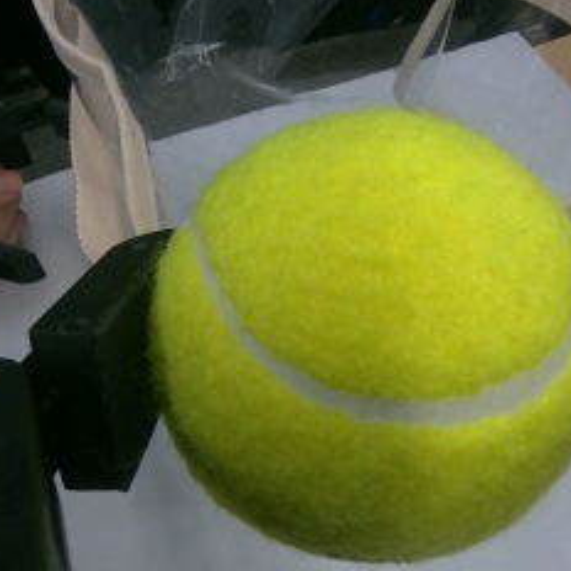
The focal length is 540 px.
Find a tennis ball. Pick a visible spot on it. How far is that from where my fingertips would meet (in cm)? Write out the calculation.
Where the fingertips would meet: at (366, 306), depth ~ 11.2 cm
Tennis ball: at (380, 353), depth ~ 6.3 cm
Forward = object depth - fingertip depth = 6.3 - 11.2 = -4.9 cm
Right of the fingertips ~ -0.2 cm
Down from the fingertips ~ 0.3 cm
Straight-line distance = sqrt(forward**2 + right**2 + down**2) = sqrt((-4.9)**2 + (-0.2)**2 + 0.3**2) = 4.9 cm
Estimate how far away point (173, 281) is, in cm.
7.8
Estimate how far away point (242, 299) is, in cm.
6.8
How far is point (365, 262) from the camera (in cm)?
6.6
